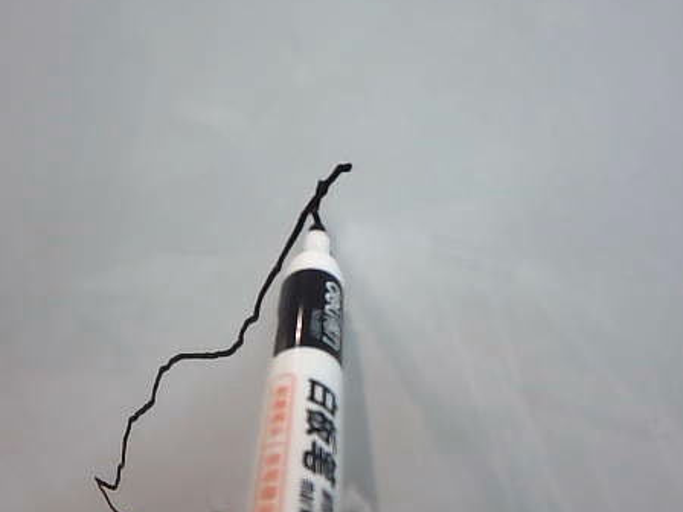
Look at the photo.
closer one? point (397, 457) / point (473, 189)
point (473, 189)
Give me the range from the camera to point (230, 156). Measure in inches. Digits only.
8.0
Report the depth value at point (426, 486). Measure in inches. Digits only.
7.1
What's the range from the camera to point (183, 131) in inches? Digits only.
8.5
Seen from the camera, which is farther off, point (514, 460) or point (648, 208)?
point (514, 460)
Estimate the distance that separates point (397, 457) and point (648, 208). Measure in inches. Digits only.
3.6
